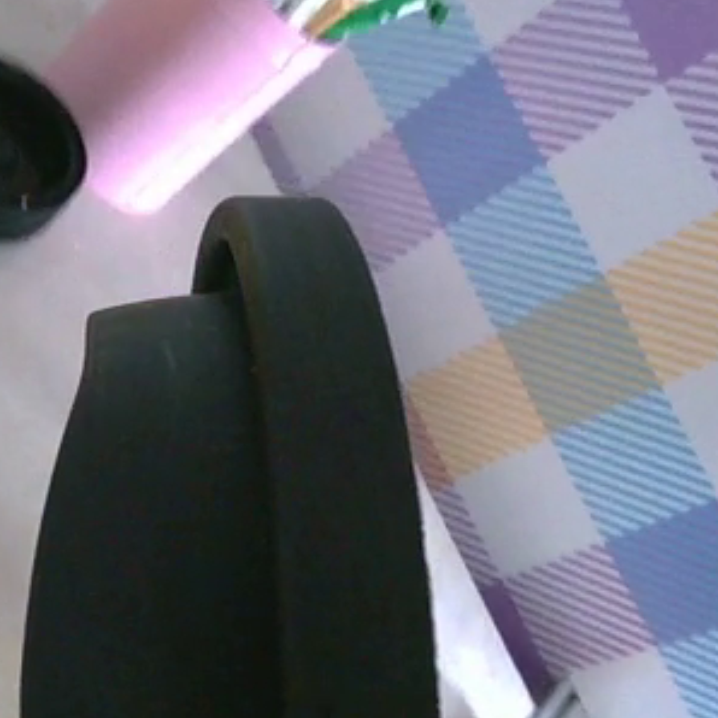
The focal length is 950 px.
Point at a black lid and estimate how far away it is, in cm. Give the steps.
Pixel: (22, 169)
Edge pixels: (7, 236), (20, 68)
Size in pixels = sqrt((20 - 7)^2 + (236 - 68)^2) = 169 px
Actual size: about 8.7 cm
Depth = focal length * actual size / size in pixels = 950 * 8.7 / 169 = 48.9 cm
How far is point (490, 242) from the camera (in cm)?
69.5
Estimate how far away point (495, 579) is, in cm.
76.2
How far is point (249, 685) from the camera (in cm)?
6.2
